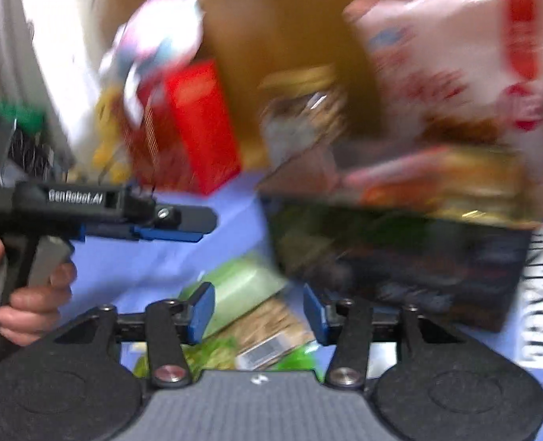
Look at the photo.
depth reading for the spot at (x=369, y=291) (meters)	0.187
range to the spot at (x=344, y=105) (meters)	0.341
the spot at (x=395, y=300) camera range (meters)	0.176
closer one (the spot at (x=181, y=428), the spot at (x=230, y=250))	spot at (x=181, y=428)
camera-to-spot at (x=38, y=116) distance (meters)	0.611
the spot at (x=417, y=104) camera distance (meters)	0.242
